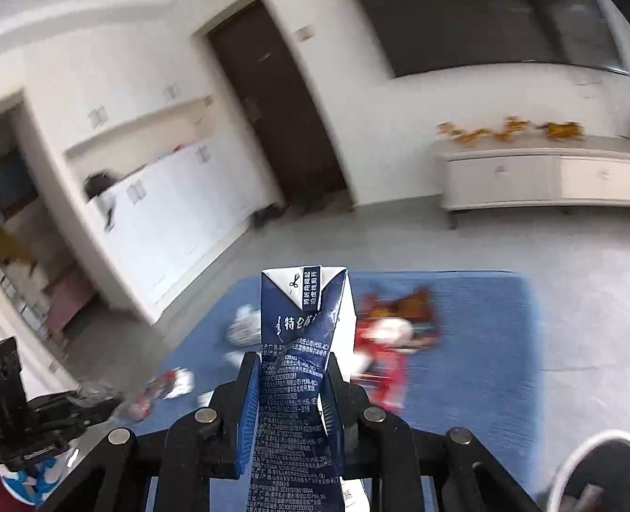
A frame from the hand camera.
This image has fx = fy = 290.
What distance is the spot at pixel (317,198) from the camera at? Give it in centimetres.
236.6
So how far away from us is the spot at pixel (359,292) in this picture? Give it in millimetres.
461
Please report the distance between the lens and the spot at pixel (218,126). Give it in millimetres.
2342
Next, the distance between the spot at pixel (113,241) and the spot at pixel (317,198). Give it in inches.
62.7
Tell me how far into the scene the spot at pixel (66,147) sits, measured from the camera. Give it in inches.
46.7
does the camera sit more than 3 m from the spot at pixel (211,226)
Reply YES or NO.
NO
